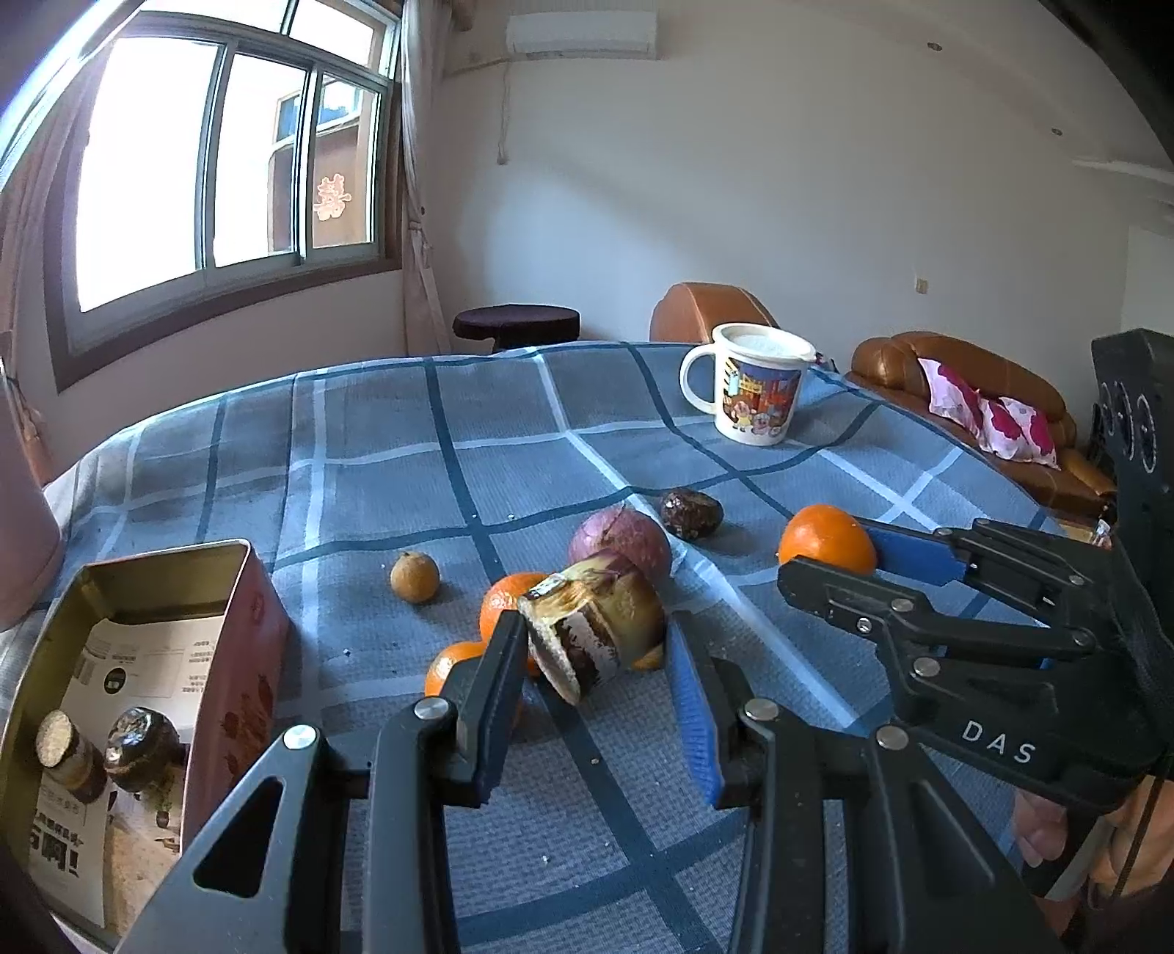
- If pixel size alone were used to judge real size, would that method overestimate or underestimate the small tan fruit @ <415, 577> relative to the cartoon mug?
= overestimate
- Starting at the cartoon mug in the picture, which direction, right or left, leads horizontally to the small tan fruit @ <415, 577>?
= left
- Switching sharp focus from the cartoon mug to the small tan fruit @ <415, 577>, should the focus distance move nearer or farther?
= nearer
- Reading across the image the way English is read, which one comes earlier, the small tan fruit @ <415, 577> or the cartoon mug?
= the small tan fruit
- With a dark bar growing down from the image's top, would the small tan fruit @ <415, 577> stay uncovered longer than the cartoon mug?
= yes
